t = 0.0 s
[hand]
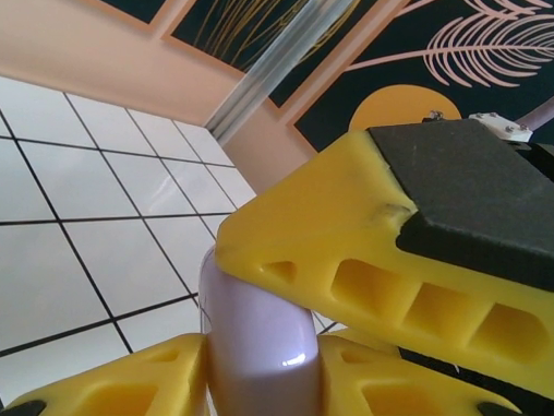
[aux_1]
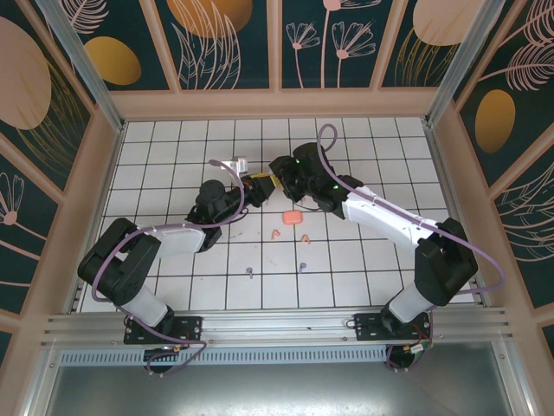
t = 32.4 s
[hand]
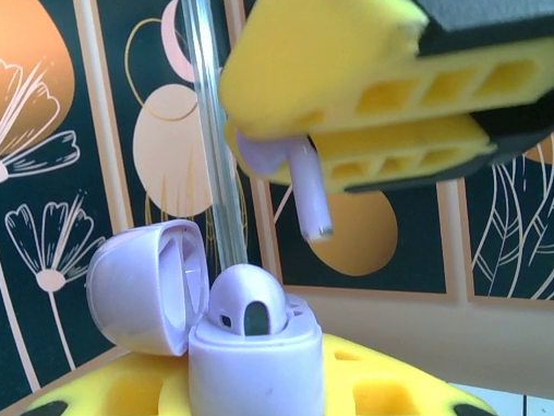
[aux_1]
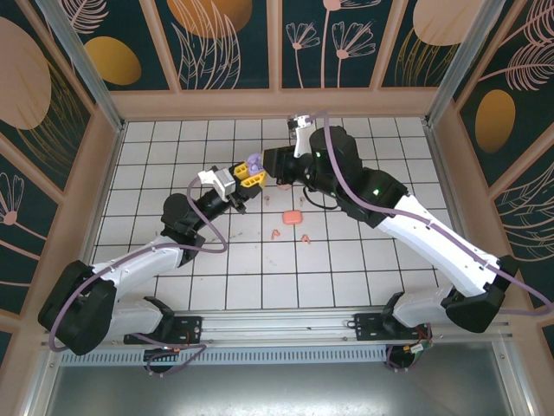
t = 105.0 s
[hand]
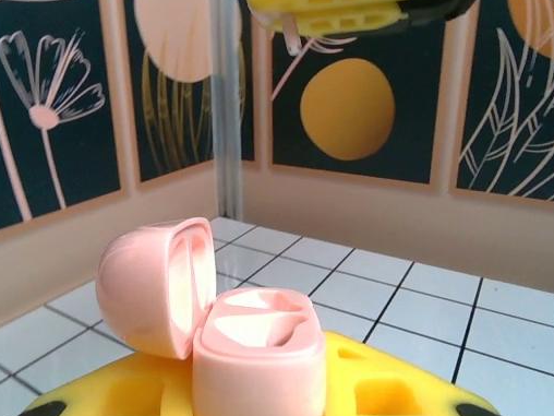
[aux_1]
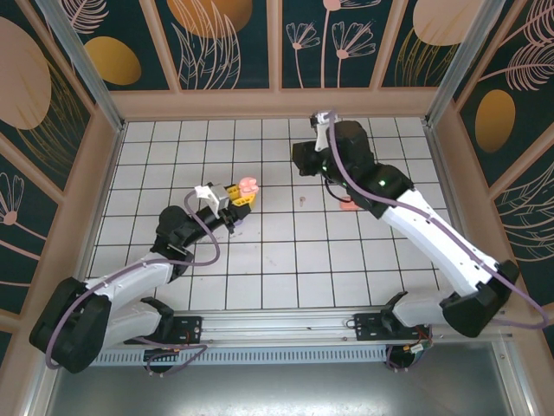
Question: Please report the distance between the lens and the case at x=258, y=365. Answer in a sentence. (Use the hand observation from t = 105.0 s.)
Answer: The picture puts the case at x=258, y=365 at a depth of 5.8 centimetres.

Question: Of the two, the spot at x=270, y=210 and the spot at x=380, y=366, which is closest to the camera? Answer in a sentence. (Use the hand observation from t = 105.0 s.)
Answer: Of the two, the spot at x=270, y=210 and the spot at x=380, y=366, the one nearest the camera is the spot at x=380, y=366.

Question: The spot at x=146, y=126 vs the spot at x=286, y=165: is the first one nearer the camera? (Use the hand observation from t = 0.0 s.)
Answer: yes

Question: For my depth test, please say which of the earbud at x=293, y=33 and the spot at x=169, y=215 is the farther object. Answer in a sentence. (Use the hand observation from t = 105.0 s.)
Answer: Between the earbud at x=293, y=33 and the spot at x=169, y=215, the object deeper in the scene is the spot at x=169, y=215.

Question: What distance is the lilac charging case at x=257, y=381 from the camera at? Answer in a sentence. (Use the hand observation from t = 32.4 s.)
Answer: By my estimate, the lilac charging case at x=257, y=381 is 5.6 centimetres from the camera.

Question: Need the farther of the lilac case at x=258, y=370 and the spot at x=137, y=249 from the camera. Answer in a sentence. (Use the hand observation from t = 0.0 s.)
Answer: Between the spot at x=137, y=249 and the lilac case at x=258, y=370, the one that lies farther from the camera is the spot at x=137, y=249.

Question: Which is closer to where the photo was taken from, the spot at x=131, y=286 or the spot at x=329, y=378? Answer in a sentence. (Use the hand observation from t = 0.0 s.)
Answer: Between the spot at x=131, y=286 and the spot at x=329, y=378, the one that comes first in depth is the spot at x=329, y=378.

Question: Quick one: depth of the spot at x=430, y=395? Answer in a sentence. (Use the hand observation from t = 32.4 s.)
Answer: In camera coordinates, the spot at x=430, y=395 has a depth of 6.6 centimetres.

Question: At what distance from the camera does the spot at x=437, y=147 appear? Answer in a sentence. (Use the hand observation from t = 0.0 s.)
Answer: The spot at x=437, y=147 has a depth from the camera of 8.8 centimetres.

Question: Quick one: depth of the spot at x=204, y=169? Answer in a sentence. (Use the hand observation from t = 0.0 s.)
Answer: The picture puts the spot at x=204, y=169 at a depth of 64.3 centimetres.

